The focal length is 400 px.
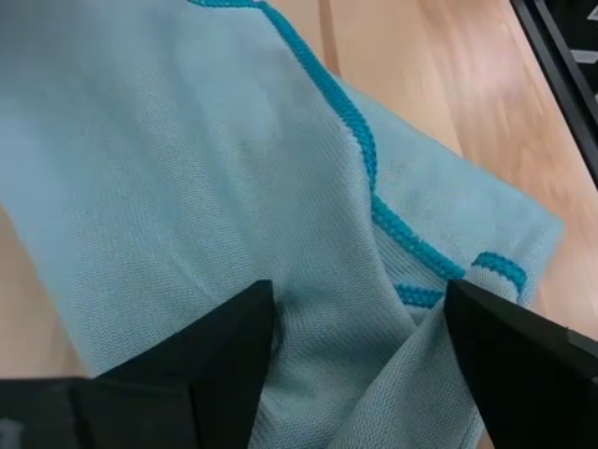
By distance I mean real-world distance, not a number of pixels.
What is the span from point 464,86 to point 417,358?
117 millimetres

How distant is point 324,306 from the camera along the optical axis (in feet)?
0.354

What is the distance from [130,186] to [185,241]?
2.5 cm

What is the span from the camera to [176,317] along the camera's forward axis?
0.107m

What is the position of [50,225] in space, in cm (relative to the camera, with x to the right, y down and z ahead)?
(-7.0, 0.0, 11.6)

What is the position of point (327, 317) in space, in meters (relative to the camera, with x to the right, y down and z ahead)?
(0.008, 0.025, 0.106)

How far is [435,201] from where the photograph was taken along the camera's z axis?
0.425ft

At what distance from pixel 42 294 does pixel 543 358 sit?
0.117m

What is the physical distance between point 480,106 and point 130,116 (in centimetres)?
13.1

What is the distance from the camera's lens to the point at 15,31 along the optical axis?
141 mm

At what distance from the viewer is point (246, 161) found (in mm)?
128

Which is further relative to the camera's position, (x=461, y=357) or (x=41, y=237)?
(x=41, y=237)

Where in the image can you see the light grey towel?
(217, 213)

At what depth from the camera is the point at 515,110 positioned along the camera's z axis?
0.527ft

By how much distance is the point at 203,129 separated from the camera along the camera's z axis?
0.132m

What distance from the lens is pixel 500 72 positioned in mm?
170

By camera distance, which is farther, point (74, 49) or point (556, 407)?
point (74, 49)

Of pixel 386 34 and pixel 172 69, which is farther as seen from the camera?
pixel 386 34
